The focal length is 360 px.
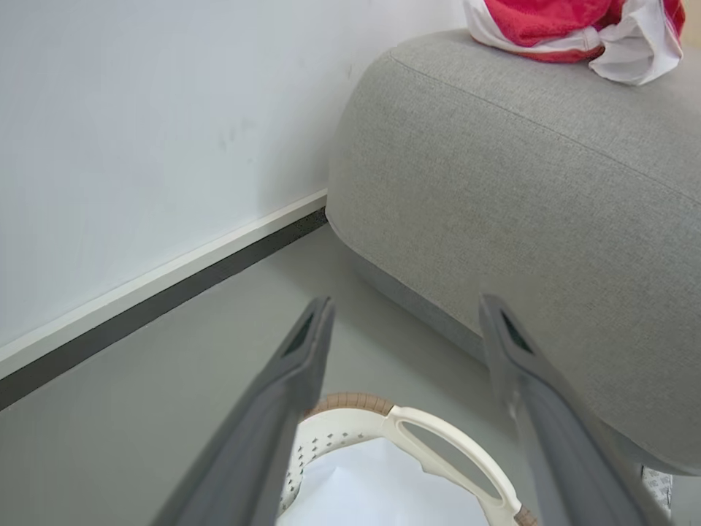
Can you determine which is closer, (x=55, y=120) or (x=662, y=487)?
(x=55, y=120)

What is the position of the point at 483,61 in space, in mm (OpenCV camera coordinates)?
(129, -196, 337)

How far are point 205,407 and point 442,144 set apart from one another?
14.96 inches

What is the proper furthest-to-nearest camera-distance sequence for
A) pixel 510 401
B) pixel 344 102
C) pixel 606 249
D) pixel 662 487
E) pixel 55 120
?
pixel 344 102 → pixel 662 487 → pixel 55 120 → pixel 606 249 → pixel 510 401

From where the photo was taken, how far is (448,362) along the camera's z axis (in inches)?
19.27

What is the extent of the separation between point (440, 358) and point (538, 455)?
1.477 feet

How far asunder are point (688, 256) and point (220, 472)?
0.333 meters

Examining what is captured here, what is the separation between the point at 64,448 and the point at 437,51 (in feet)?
1.788

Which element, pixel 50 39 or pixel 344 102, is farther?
pixel 344 102

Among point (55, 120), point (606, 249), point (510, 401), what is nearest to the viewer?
point (510, 401)

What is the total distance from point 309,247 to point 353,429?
379 mm

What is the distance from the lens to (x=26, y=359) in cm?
37.9

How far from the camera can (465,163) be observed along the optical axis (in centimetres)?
32.3

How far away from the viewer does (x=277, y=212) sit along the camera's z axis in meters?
0.574

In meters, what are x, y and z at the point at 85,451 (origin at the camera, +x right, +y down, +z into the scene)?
(-0.263, 0.188, 0.371)

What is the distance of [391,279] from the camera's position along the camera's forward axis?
1.518ft

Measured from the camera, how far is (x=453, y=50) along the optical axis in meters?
0.354

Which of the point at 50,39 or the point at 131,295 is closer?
the point at 50,39

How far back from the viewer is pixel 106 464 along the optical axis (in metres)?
0.364

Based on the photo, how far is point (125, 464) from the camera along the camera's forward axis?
1.199ft

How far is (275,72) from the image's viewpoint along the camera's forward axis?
1.451ft

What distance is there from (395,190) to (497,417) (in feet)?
1.047

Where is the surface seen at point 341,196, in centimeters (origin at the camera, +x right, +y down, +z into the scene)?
(-1.0, -8.2, 45.1)
